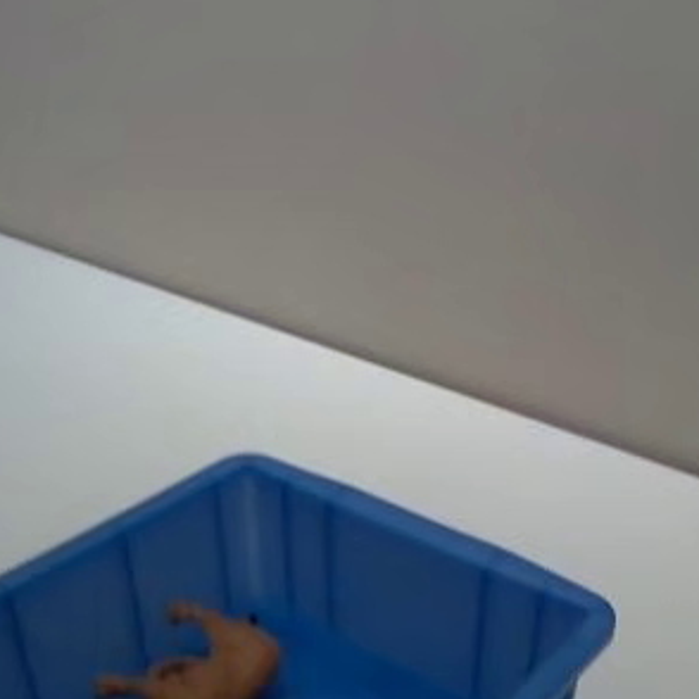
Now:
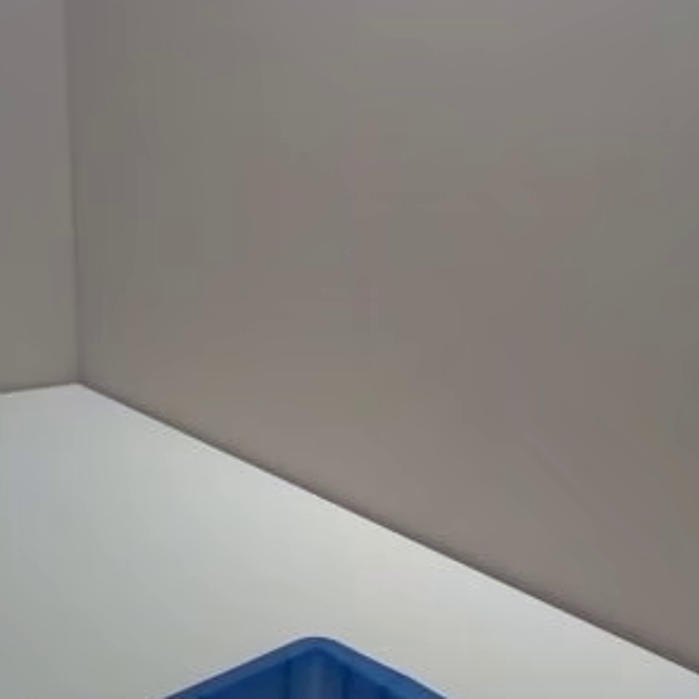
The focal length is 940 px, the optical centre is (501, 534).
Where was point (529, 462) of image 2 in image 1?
[459, 248]
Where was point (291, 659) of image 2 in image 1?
[218, 481]
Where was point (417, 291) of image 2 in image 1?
[311, 54]
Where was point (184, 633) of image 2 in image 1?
[95, 471]
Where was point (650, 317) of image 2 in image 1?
[586, 58]
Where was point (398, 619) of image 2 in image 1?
[333, 434]
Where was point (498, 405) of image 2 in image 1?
[418, 184]
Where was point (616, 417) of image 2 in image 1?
[554, 184]
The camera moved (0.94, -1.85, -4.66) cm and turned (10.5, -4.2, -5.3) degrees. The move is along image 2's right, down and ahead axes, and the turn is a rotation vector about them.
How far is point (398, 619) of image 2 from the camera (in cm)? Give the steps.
Same point in image 1: (333, 434)
Lens distortion: small
Without the rotation = (333, 434) rotated by (-10.5, 4.2, 5.3) degrees = (406, 595)
Disparity in y = 595 - 619 = -24 px
Pixels from centre = 595 - 534 = 61 px
Depth = (focal length × move down - pixels from centre × move ahead) / disparity = (940 × (-1.85) - 61 × (-4.66)) / (-24) = (-1739 - (-284.26)) / (-24) = -1454.74 / (-24) = 60.6 cm
